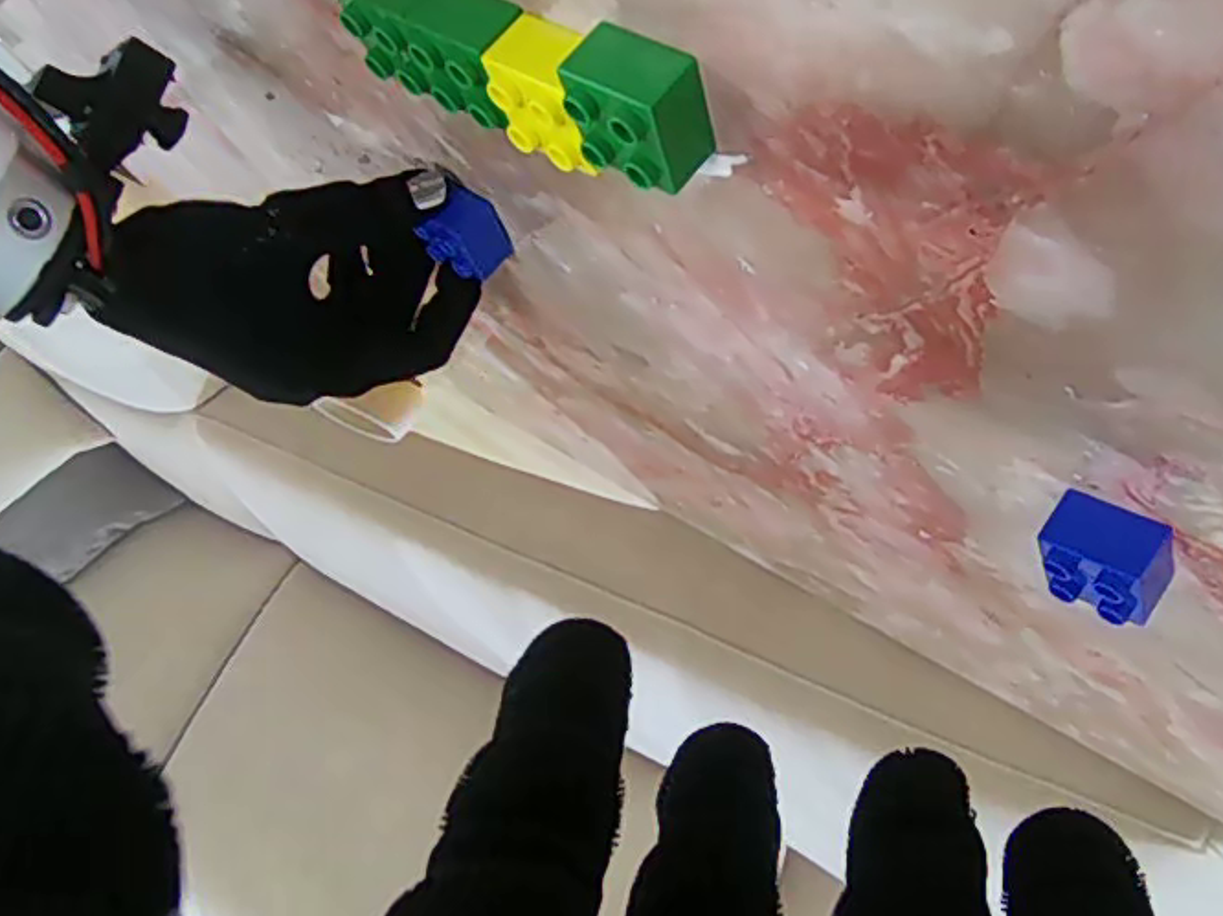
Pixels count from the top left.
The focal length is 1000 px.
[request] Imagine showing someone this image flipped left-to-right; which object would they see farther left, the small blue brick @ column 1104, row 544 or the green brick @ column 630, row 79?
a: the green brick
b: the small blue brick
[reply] b
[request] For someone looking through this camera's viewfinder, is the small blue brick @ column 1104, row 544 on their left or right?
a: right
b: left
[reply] a
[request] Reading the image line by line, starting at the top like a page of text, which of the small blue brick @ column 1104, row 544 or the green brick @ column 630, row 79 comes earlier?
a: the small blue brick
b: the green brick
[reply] b
